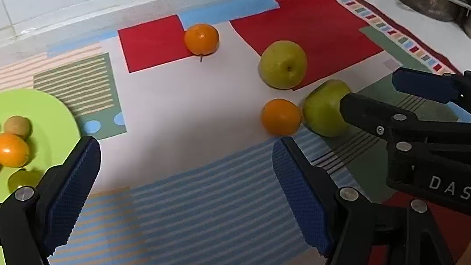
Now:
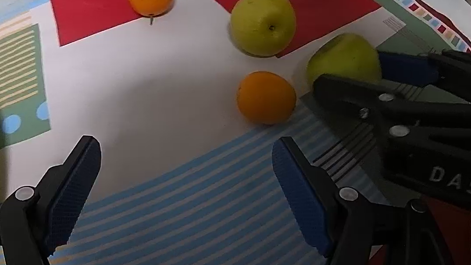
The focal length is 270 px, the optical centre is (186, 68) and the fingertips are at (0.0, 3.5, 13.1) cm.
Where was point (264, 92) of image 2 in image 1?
[280, 112]
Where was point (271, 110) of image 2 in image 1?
[284, 125]
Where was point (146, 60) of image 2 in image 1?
[198, 88]
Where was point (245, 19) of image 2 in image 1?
[269, 63]
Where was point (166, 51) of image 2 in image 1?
[213, 83]
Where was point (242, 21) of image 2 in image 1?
[267, 64]
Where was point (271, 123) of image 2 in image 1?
[284, 134]
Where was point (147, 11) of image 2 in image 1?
[198, 51]
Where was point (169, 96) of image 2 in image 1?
[214, 113]
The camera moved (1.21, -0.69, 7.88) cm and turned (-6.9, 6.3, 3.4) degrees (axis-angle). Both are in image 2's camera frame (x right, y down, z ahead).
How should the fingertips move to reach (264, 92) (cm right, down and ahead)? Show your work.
Same point in image 1: (280, 112)
Lens distortion: too large to triangulate
Estimated depth ≈ 14.7 cm
Right of the camera ≈ 4.4 cm
Down from the camera ≈ 1.3 cm
Offset = (right, down, depth) - fingertips = (4.4, 1.3, 14.7) - (0.0, 3.5, 13.1) = (4.4, -2.2, 1.6) cm
If I closed now, would that point be between the fingertips? no
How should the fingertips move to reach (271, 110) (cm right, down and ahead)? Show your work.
Same point in image 1: (284, 125)
Lens distortion: small
Corrected for the turn = (284, 125) rotated by (6.9, -6.3, -3.4) degrees = (252, 86)
Parallax in y = 86 - 110 = -24 px
Pixels from centre = 86 - 68 = 18 px
Depth = (focal length * move down - pixels from centre * move ahead) / parallax = (270 * (-0.69) - 18 * 7.88) / (-24) = (-186.3 - 141.84) / (-24) = -328.14 / (-24) = 13.7 cm
Right of the camera ≈ 4.5 cm
Down from the camera ≈ 2.2 cm
Offset = (right, down, depth) - fingertips = (4.5, 2.2, 13.7) - (0.0, 3.5, 13.1) = (4.5, -1.3, 0.6) cm
If I closed now, would that point be between the fingertips? maybe
